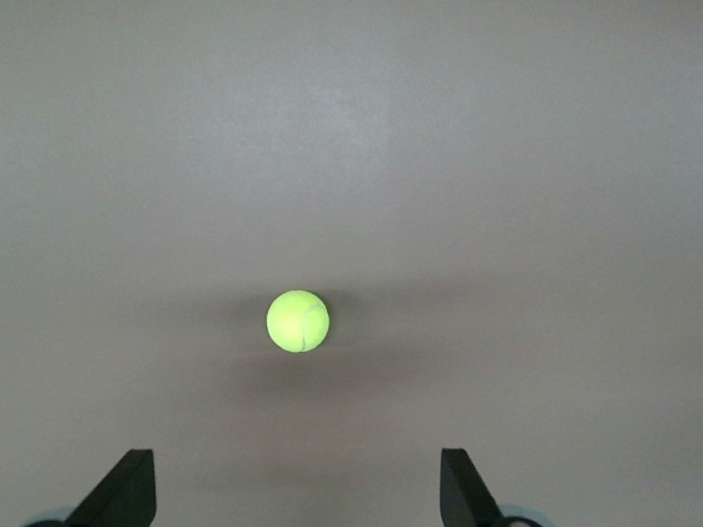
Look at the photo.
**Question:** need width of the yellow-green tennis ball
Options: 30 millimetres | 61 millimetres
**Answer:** 61 millimetres

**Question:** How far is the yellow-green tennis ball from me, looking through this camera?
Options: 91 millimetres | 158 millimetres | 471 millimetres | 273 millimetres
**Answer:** 471 millimetres

